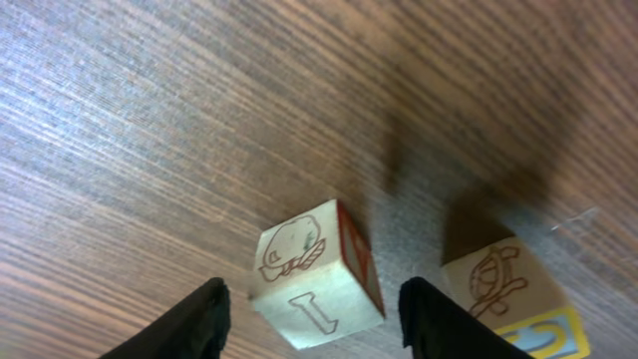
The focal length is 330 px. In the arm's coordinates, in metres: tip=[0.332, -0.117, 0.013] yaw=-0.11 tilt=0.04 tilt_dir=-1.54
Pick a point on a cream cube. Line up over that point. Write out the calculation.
Cream cube: at (315, 292)
Where the gripper would land: (317, 294)
Gap right in the picture ≈ -0.001 m
Gap up in the picture ≈ 0.005 m
Picture right, in the arm's axes = (cos(yaw), sin(yaw)) = (cos(-0.11), sin(-0.11)) = (0.994, -0.110)
Picture up, in the arm's axes = (-sin(yaw), cos(yaw)) = (0.110, 0.994)
Move = gap right * picture right + gap up * picture up = -0.001 * (0.994, -0.110) + 0.005 * (0.110, 0.994) = (0.000, 0.005) m
New position = tip + move = (0.332, -0.117) + (0.000, 0.005) = (0.332, -0.112) m
Distance to move = sqrt(0.000^2 + 0.005^2) = 0.005 m
Lined up before moving (within 0.02 m)? 0.005 < 0.02, so yes
